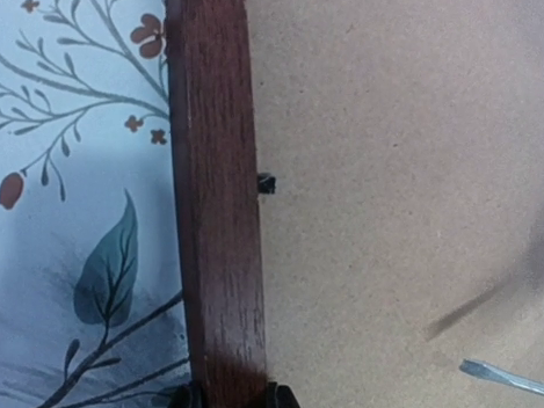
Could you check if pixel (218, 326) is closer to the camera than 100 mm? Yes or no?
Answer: Yes.
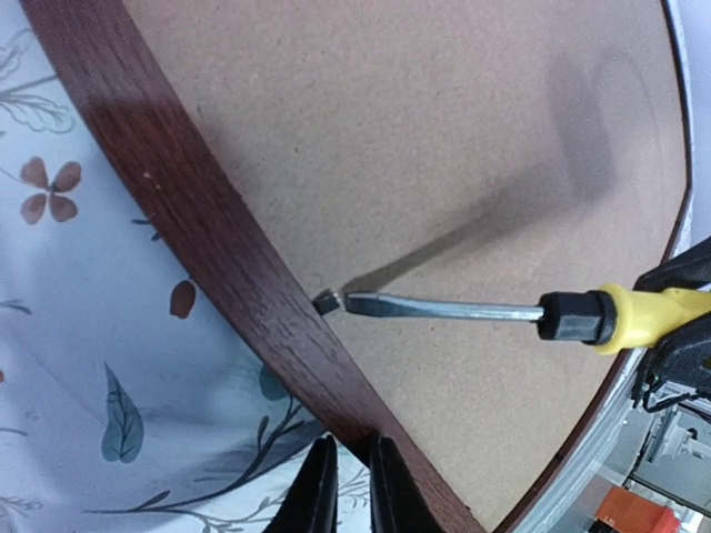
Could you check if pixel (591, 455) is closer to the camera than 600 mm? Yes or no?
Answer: Yes.
